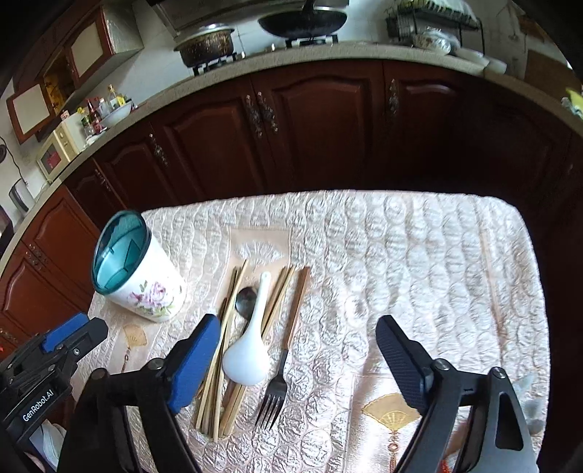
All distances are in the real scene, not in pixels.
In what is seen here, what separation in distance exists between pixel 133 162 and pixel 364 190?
951 mm

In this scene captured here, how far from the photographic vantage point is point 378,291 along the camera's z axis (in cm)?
26.2

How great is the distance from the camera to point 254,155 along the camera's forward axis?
71.8 cm

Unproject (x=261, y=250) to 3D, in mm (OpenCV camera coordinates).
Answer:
(-46, -12, 327)

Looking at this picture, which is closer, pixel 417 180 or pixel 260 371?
pixel 260 371

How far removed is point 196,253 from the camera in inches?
13.88

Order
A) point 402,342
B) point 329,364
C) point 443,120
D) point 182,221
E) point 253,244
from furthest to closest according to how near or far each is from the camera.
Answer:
1. point 443,120
2. point 182,221
3. point 253,244
4. point 329,364
5. point 402,342

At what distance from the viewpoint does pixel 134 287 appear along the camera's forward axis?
8.80 inches

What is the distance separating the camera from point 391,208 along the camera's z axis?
0.919 ft

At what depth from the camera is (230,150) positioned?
2.290 feet

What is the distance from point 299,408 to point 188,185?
0.879m

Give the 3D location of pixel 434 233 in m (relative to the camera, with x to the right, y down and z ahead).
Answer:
(0.189, -0.035, 0.259)

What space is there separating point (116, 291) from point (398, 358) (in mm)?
289

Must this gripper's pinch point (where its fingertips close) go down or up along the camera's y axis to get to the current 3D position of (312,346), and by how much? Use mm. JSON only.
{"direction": "down", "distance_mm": 62}

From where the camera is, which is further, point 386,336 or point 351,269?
point 351,269

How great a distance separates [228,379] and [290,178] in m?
0.716

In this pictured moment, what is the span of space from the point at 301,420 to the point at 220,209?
321 millimetres

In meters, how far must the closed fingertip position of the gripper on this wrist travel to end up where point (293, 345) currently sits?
0.131

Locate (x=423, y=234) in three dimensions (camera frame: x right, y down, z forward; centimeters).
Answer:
(17.4, -3.3, 26.3)

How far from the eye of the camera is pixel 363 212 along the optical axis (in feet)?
0.951

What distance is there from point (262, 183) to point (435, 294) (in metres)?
0.726

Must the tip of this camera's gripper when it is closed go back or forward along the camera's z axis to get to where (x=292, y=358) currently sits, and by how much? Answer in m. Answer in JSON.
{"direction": "forward", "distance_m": 0.106}

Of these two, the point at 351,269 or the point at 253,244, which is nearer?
the point at 351,269

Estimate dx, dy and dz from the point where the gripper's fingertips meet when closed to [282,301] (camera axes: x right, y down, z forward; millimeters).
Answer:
(-16, 18, 152)

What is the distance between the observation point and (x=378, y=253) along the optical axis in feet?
0.919

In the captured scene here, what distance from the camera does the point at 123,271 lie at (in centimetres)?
27.3

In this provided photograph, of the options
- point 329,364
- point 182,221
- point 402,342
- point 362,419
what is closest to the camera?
point 402,342
